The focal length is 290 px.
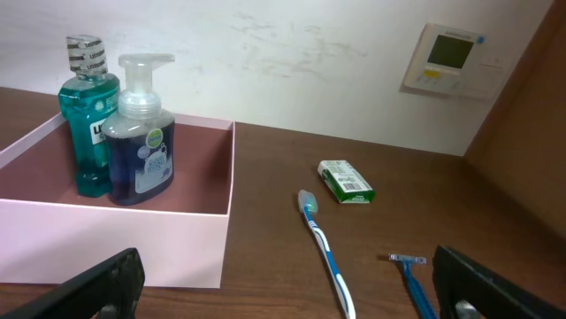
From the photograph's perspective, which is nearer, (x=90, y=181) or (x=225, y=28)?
(x=90, y=181)

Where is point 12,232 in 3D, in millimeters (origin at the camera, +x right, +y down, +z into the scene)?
(-193, 53, 205)

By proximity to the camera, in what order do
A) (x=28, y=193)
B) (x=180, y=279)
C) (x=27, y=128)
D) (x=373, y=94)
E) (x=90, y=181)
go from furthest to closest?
(x=373, y=94)
(x=27, y=128)
(x=90, y=181)
(x=28, y=193)
(x=180, y=279)

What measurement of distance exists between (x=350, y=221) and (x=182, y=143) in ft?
0.83

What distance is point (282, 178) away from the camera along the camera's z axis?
45.9 cm

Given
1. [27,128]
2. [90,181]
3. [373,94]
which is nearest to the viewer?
[90,181]

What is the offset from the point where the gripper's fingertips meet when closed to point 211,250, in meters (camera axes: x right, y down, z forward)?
(-0.057, 0.041, 0.144)

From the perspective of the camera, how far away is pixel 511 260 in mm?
396

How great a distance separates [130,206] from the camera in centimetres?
33.9

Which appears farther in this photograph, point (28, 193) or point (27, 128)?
point (27, 128)

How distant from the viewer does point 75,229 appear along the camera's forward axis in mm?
206

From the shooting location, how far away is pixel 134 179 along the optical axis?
1.063 feet

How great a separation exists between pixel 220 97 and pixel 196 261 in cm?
41.4

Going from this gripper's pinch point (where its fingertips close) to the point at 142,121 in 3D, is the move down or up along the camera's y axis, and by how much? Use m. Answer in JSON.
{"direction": "up", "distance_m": 0.073}

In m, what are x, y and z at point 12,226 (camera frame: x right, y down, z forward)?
(-0.190, 0.048, 0.202)

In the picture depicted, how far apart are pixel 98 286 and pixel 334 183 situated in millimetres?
387

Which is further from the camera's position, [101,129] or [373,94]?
[373,94]

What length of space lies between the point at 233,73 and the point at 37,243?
0.44 meters

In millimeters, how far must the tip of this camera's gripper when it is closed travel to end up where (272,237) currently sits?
253

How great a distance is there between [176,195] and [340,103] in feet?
1.31

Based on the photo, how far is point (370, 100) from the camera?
0.62m

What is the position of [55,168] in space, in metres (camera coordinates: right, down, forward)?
(-0.252, 0.012, 0.318)

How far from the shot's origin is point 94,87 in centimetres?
29.0

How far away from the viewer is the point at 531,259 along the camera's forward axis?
1.342ft

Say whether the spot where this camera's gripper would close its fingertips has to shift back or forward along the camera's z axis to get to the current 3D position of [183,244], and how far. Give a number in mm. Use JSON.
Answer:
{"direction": "forward", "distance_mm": 135}

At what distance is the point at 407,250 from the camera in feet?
1.22

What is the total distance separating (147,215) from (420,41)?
0.58m
